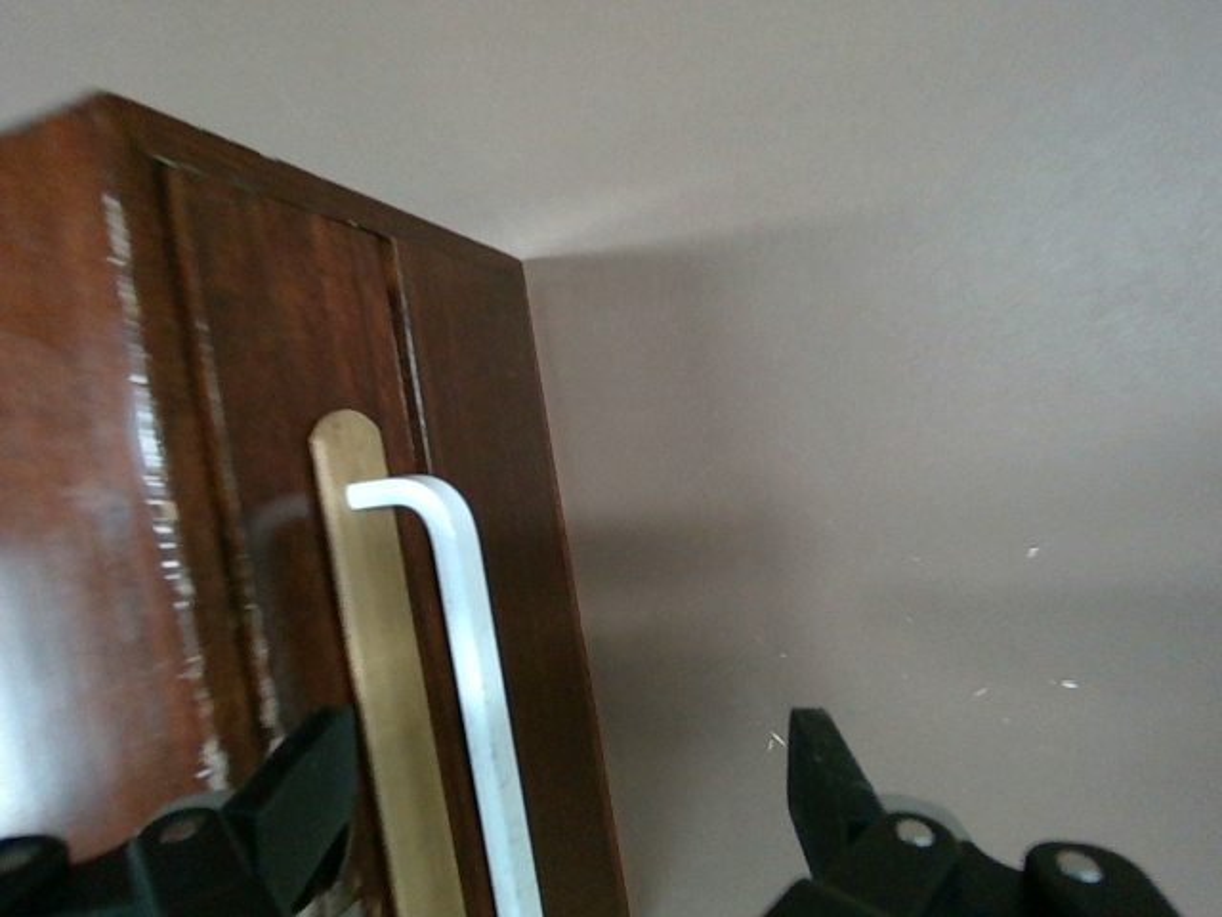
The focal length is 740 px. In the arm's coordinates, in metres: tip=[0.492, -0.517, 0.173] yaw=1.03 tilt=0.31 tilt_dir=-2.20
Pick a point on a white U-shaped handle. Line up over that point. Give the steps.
White U-shaped handle: at (440, 505)
Spot straight below the gripper: (715, 579)
Error right in the image ≈ -0.043 m
Error up in the image ≈ 0.051 m
Image right, in the arm's axes = (cos(yaw), sin(yaw)) = (cos(1.03), sin(1.03)) = (0.515, 0.857)
Image up, in the arm's axes = (-sin(yaw), cos(yaw)) = (-0.857, 0.515)
Move = error right × image right + error up × image up = -0.043 × (0.515, 0.857) + 0.051 × (-0.857, 0.515) = (-0.066, -0.011) m
Target = tip + move = (0.492, -0.517) + (-0.066, -0.011) = (0.426, -0.528) m
Length of the move = √((-0.066)² + (-0.011)²) = 0.067 m
Lined up to begin with (within 0.02 m)? 0.067 ≥ 0.02, so no
